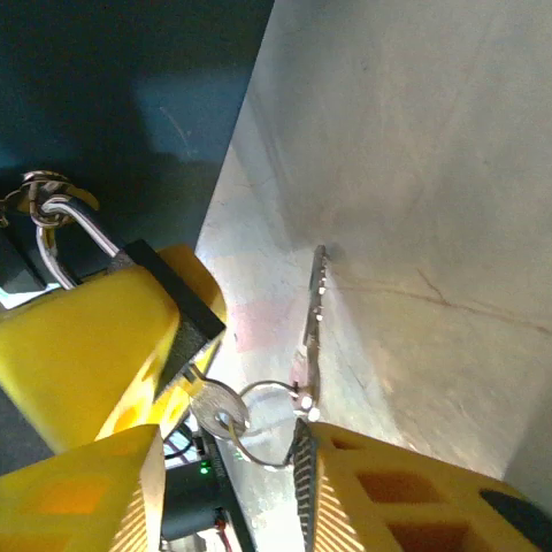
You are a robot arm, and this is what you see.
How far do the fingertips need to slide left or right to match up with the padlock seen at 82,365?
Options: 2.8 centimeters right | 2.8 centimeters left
2.8 centimeters left
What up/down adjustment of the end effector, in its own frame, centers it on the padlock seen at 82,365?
2.0 centimeters up
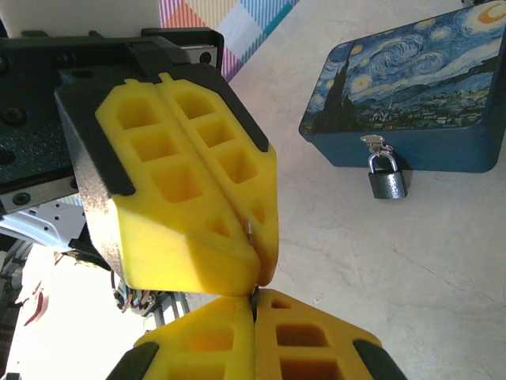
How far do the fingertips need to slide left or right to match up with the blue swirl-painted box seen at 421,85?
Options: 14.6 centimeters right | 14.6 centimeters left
14.6 centimeters right
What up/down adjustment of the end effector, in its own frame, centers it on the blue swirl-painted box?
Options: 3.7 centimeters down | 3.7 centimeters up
3.7 centimeters up
